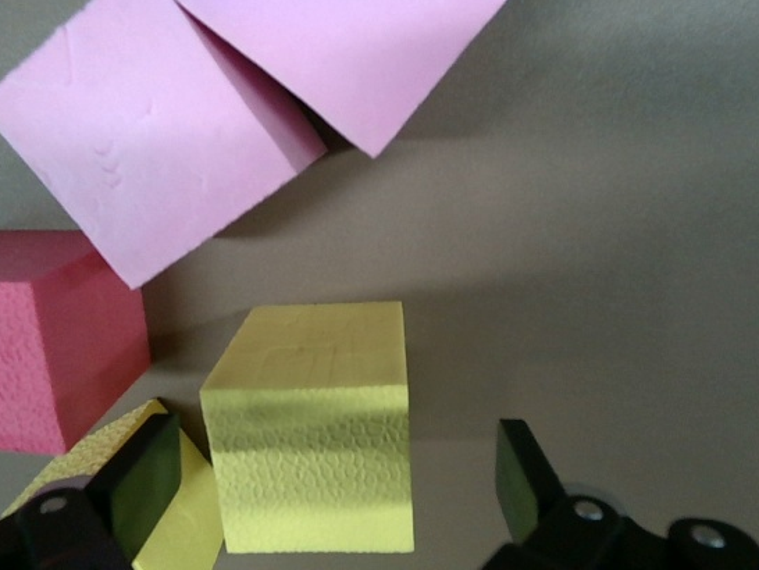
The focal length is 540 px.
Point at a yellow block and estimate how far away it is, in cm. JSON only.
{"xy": [305, 396], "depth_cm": 15.4}
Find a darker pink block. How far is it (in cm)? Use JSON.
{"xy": [36, 344], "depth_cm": 15.9}
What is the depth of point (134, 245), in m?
0.15
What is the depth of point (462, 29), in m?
0.13
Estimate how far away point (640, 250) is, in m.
0.20
